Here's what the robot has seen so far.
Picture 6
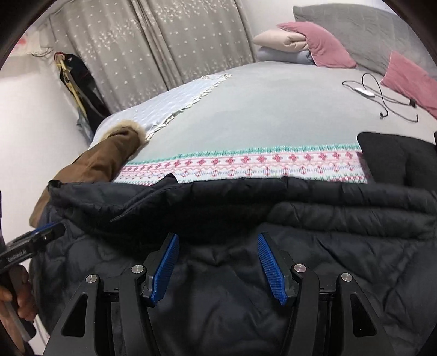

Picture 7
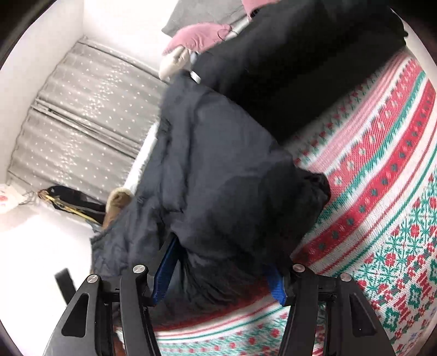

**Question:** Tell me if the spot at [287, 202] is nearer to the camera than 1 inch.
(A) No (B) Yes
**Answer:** A

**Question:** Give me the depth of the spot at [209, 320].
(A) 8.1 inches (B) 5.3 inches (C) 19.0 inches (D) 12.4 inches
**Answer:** B

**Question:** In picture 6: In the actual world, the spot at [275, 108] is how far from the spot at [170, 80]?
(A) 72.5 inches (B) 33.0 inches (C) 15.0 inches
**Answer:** A

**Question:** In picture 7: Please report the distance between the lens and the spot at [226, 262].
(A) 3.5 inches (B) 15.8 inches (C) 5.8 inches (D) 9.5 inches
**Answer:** A

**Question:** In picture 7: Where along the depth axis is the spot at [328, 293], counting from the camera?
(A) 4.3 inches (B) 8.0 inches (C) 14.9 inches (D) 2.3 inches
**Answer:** D

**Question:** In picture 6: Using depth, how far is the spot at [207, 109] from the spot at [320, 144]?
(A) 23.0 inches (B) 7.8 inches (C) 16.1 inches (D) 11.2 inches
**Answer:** C

